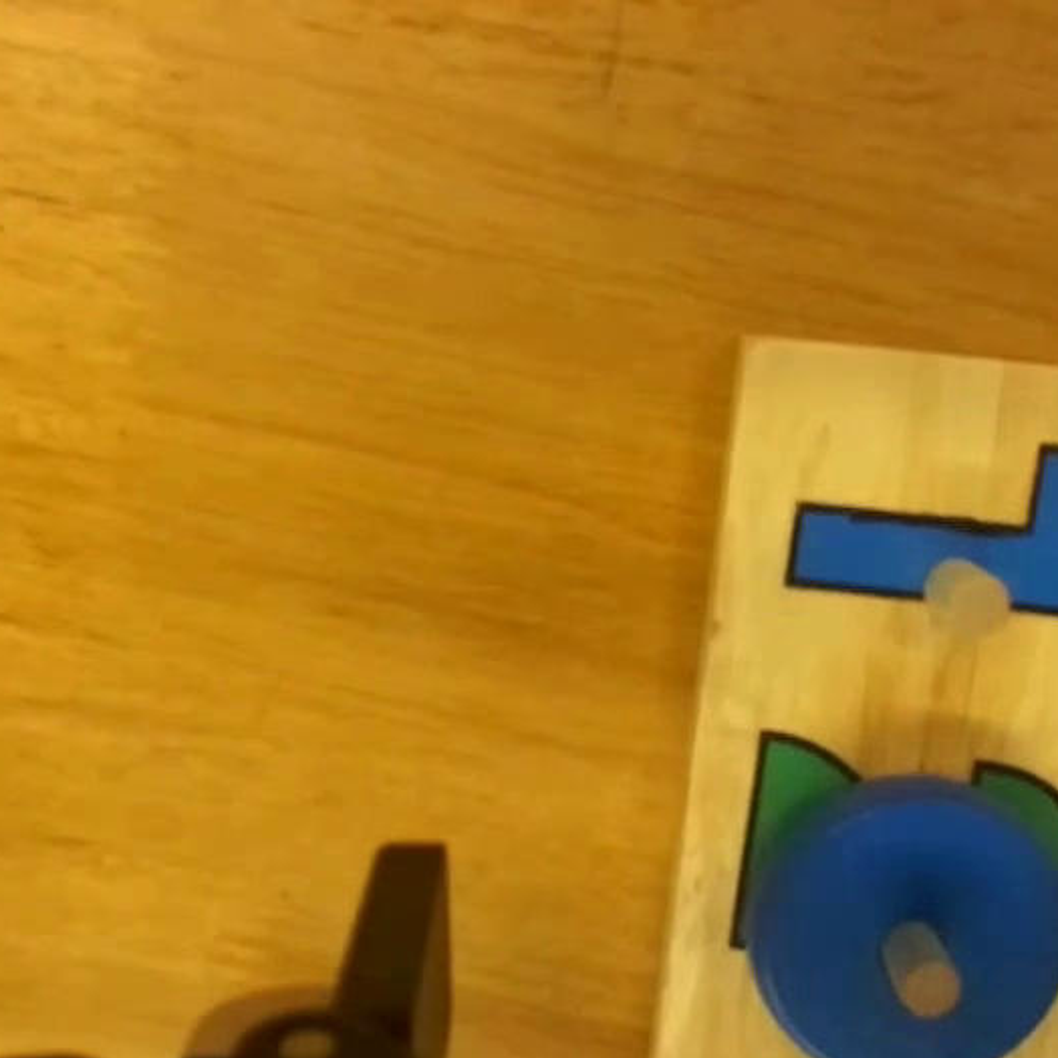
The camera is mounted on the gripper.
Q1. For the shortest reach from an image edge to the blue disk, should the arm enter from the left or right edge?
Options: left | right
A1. right

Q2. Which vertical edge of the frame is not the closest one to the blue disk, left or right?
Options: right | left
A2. left

